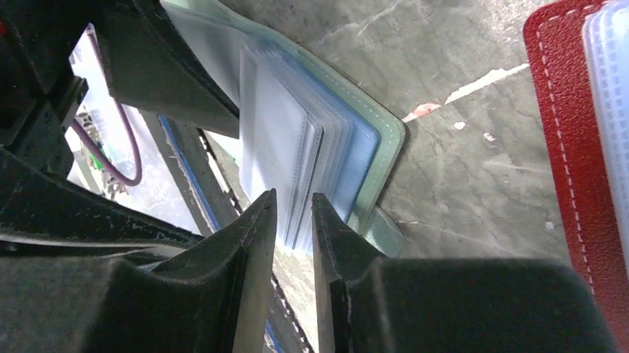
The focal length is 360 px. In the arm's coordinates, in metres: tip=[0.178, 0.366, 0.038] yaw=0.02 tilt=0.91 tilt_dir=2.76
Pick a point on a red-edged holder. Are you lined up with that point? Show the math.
Red-edged holder: at (557, 122)
Where the gripper would land if it went straight down: (303, 192)
Error right in the image ~ 0.074 m
Error up in the image ~ 0.058 m
Image right, in the arm's axes = (cos(yaw), sin(yaw)) = (cos(0.02), sin(0.02)) = (1.000, 0.020)
Image up, in the arm's axes = (-sin(yaw), cos(yaw)) = (-0.020, 1.000)
Move = error right * image right + error up * image up = 0.074 * (1.000, 0.020) + 0.058 * (-0.020, 1.000) = (0.073, 0.059) m
New position = tip + move = (0.178, 0.366) + (0.073, 0.059) = (0.251, 0.425) m
Distance to move = sqrt(0.073**2 + 0.059**2) = 0.094 m
Lined up (within 0.02 m)? 0.094 >= 0.02, so no
